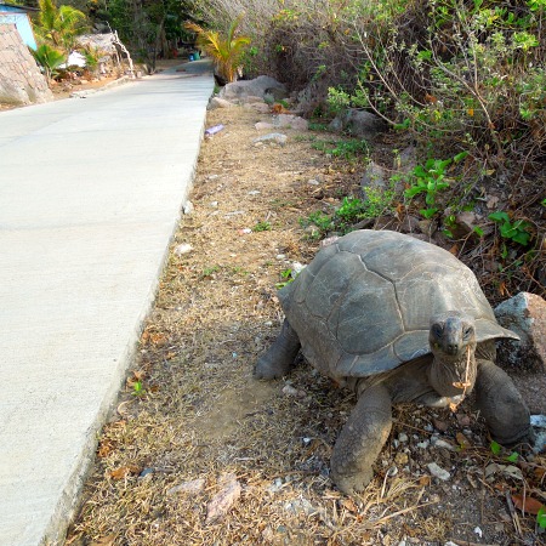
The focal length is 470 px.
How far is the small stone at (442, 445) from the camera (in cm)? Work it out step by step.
Edges: (433, 442), (454, 449)
Physical span: about 9.2 cm
Span in the image = sqrt((454 - 433)^2 + (449 - 442)^2) = 22 px
Distance = focal length * physical span / span in the image = 470 * 9.2 / 22 = 196.5 cm
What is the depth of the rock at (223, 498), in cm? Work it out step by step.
Edges: (233, 473), (209, 524)
Physical span: about 20.7 cm
Span in the image = sqrt((233 - 209)^2 + (524 - 473)^2) = 56 px
Distance = focal length * physical span / span in the image = 470 * 20.7 / 56 = 173.7 cm
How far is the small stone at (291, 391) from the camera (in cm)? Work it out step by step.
Edges: (282, 391), (298, 391)
Physical span: about 7.8 cm
Span in the image = 298 - 282 = 16 px
Distance = focal length * physical span / span in the image = 470 * 7.8 / 16 = 229.1 cm
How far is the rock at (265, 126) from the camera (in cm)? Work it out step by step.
Edges: (254, 126), (274, 125)
Physical span: about 33.2 cm
Span in the image = sqrt((274 - 254)^2 + (126 - 125)^2) = 20 px
Distance = focal length * physical span / span in the image = 470 * 33.2 / 20 = 780.2 cm
